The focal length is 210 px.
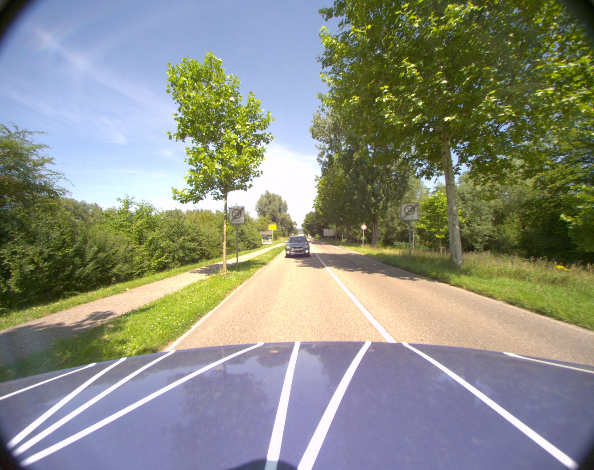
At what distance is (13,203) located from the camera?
6.86 m

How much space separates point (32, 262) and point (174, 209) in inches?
300

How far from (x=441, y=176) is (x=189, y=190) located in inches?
422

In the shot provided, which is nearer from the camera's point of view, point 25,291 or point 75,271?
point 25,291

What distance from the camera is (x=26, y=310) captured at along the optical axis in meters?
5.87

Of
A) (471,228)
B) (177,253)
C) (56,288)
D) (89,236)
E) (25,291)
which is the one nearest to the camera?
(25,291)

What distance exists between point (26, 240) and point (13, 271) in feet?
3.28

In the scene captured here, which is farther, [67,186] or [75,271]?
[67,186]

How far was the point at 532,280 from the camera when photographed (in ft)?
19.6

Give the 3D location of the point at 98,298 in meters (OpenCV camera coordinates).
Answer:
(-6.24, 1.91, 6.51)

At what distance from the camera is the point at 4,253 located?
512cm

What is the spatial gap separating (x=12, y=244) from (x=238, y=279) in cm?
604

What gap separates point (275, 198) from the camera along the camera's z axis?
7946 centimetres

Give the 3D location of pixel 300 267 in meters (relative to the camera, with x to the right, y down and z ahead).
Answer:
(0.10, 1.62, 11.23)

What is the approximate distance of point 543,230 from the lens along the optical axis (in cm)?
1828

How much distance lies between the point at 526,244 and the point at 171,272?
30.0 metres

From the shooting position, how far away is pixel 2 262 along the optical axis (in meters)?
4.92

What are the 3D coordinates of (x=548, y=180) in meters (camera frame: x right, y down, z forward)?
(17.41, -3.94, 14.50)

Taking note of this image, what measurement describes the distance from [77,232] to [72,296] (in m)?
2.16

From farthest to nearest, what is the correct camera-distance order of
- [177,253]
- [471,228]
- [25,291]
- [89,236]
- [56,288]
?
1. [471,228]
2. [177,253]
3. [89,236]
4. [56,288]
5. [25,291]

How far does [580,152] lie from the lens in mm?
16086

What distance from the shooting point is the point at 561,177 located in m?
14.0

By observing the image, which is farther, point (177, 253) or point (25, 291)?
point (177, 253)
